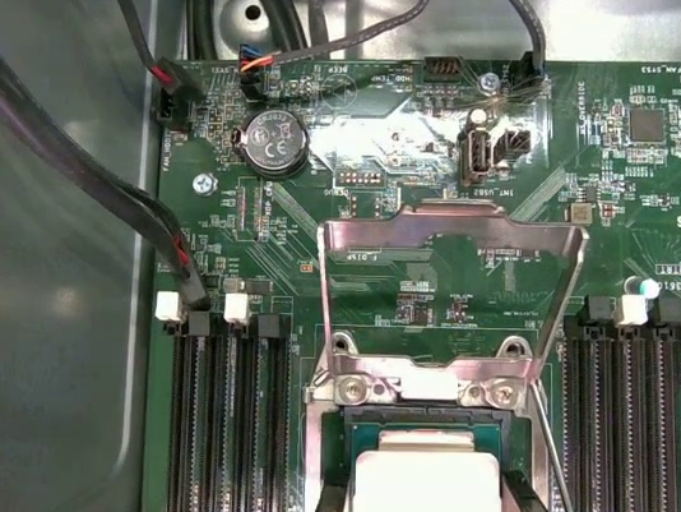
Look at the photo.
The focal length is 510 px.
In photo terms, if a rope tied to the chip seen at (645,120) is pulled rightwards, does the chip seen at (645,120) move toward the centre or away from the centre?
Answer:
away from the centre
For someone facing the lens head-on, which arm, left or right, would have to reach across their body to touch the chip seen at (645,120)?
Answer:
right
